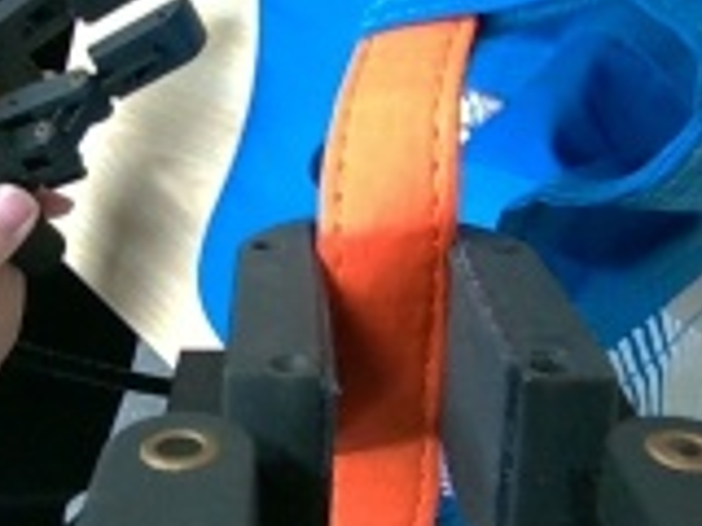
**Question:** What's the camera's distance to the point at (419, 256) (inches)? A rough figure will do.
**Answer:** 4 in

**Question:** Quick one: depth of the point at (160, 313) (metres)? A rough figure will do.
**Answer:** 0.39 m

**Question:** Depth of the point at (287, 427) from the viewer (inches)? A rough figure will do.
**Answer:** 3 in

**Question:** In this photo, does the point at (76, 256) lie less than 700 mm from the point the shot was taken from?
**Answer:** Yes

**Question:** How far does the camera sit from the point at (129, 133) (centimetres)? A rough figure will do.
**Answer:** 43 cm

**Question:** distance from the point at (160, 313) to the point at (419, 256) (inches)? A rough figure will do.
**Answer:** 12 in

